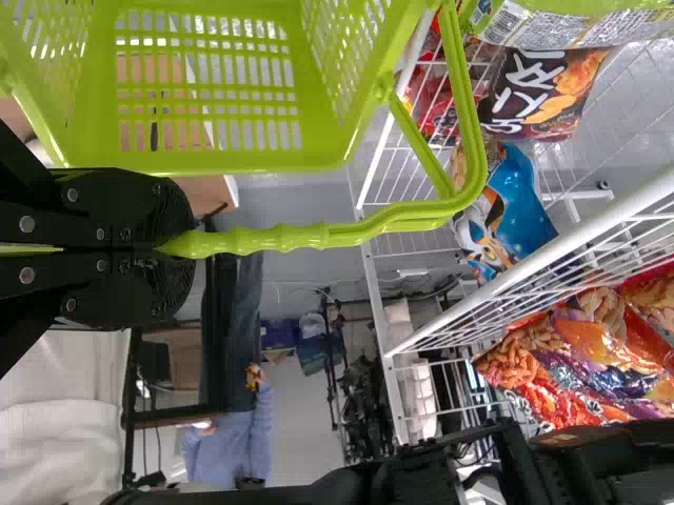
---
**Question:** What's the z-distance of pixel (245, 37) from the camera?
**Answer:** Approximately 39.2 cm.

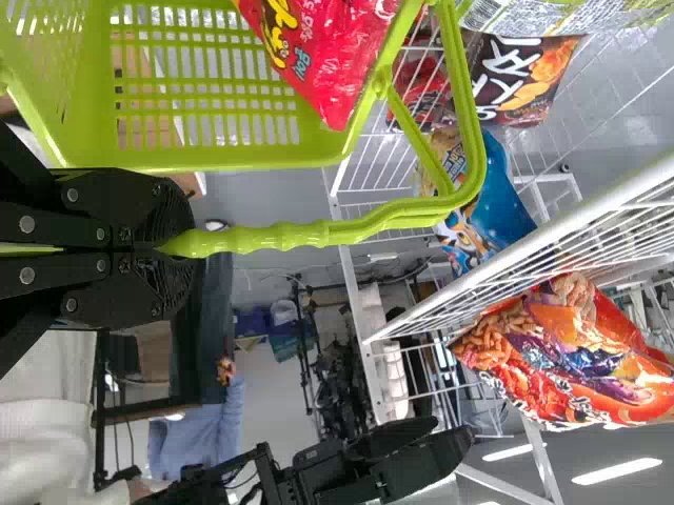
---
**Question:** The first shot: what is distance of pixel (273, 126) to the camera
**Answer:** Depth: 36.2 cm.

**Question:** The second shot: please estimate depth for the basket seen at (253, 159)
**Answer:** 33.8 cm from the camera.

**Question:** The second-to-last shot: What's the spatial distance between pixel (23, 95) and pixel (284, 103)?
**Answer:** I get 19.6 cm.

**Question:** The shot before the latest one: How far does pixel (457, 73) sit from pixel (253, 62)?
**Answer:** Approximately 21.5 cm.

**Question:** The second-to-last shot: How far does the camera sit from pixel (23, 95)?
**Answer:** About 23.0 cm.

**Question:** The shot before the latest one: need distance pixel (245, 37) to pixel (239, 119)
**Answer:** 9.4 cm or so.

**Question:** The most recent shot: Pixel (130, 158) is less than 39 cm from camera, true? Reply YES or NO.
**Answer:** YES

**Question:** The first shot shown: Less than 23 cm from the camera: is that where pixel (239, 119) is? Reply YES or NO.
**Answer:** NO

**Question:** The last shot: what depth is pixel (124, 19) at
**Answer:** Maybe 32.0 cm.

